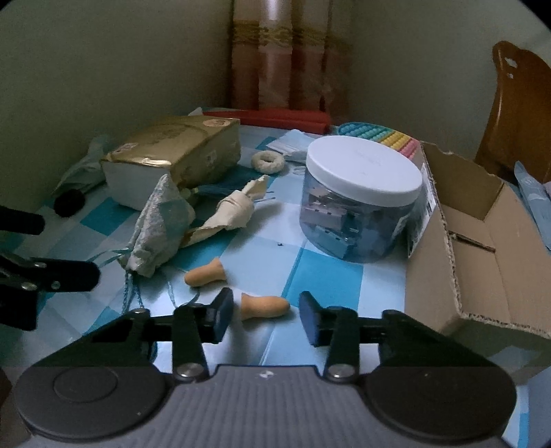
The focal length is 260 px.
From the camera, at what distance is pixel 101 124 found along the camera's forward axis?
0.300 meters

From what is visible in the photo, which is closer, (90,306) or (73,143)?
(90,306)

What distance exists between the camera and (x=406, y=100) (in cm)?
84.9

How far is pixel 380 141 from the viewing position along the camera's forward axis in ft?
1.269

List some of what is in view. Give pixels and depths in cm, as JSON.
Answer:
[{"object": "lidded jar", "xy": [362, 207], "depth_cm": 16.4}, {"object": "bench", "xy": [344, 276], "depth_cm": 18.5}, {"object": "open cardboard box", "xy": [479, 248], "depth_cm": 20.8}, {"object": "curtain", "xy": [289, 59], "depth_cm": 45.9}]

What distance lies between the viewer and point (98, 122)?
0.959 ft

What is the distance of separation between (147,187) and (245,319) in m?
0.141

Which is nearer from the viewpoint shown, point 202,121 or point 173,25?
point 202,121

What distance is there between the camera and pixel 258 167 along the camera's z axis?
28.9 centimetres

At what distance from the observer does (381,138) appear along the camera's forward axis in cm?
39.7

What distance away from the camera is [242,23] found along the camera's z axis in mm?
462

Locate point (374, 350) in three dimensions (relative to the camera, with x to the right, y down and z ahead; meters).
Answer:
(0.066, 0.071, 0.140)

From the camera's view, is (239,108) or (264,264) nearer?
(264,264)

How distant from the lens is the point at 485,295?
0.548 feet

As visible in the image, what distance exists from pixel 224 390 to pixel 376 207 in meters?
0.148

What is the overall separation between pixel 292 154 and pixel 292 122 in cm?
14.2

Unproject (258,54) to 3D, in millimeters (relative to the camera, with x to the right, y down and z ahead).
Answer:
(-21, -406, 467)

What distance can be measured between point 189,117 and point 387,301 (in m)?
0.278
